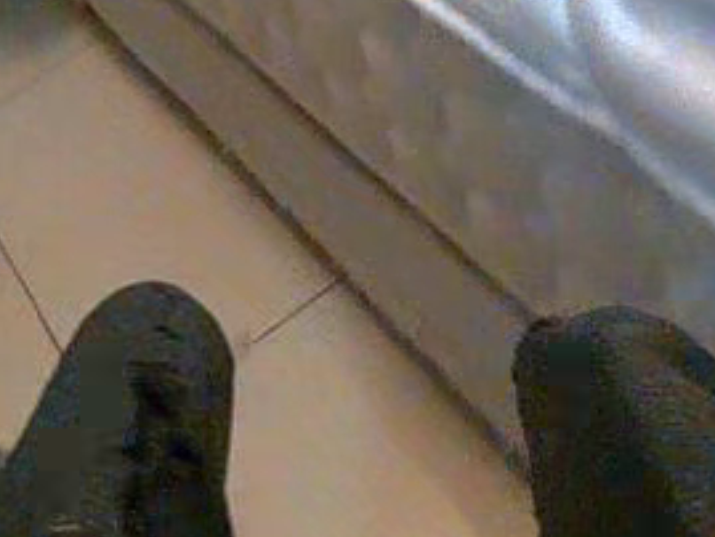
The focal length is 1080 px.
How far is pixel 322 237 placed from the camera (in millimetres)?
917

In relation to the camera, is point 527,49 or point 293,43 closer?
point 527,49

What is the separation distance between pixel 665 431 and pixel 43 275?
1035 millimetres

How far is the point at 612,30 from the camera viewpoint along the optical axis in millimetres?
336

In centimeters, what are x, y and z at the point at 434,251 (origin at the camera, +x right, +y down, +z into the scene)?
(4.5, -1.0, 66.5)

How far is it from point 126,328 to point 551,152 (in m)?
0.336

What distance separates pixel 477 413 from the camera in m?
0.865

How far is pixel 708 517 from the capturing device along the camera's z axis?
0.226 feet

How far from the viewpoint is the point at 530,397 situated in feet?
0.329

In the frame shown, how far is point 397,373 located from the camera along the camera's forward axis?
900 mm

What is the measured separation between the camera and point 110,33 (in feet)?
4.201

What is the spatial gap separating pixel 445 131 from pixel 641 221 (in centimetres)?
14.0

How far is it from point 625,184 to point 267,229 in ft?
2.175

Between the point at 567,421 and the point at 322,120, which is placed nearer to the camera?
the point at 567,421

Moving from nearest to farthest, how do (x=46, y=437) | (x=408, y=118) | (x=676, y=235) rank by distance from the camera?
(x=46, y=437) < (x=676, y=235) < (x=408, y=118)

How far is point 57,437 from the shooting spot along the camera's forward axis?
0.073 meters

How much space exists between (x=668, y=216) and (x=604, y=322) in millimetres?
275

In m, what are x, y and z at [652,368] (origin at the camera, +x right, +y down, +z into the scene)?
(0.022, 0.008, 0.084)

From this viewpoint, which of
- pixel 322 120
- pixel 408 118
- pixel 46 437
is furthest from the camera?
pixel 322 120

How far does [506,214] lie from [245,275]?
0.522m

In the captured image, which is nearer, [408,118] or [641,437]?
[641,437]

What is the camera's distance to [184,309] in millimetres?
97

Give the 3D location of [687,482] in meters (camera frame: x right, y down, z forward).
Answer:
(0.021, 0.014, 0.072)
